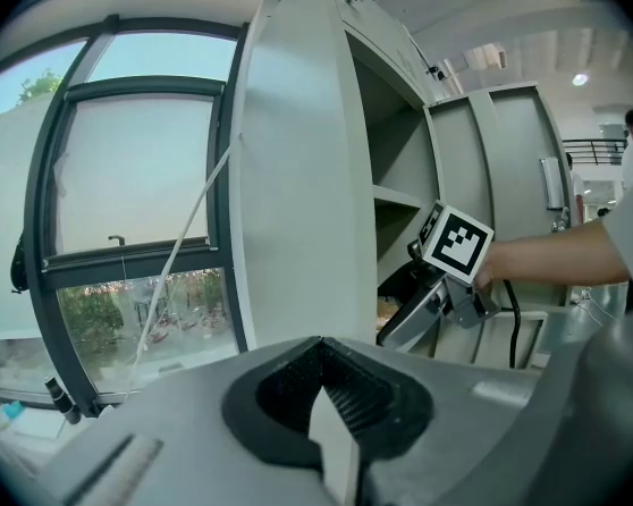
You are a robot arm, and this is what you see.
Depth reading at the surface at [411, 365]?
=> approx. 0.062 meters
Depth reading at the surface at [184, 202]?
=> approx. 0.615 meters
Work out how far the surface at [318, 98] is from the camera's viewpoint.
=> approx. 0.138 meters
Estimate the distance from the camera to the surface at [470, 190].
=> approx. 0.242 meters
Give me the difference in range between the surface at [404, 179] and the surface at [264, 355], the first being farther.
=> approx. 0.276 meters
Give me the depth of the surface at [160, 241].
=> approx. 0.565 meters
Next, the distance between the surface at [404, 179] and the surface at [470, 190].
=> approx. 0.148 meters
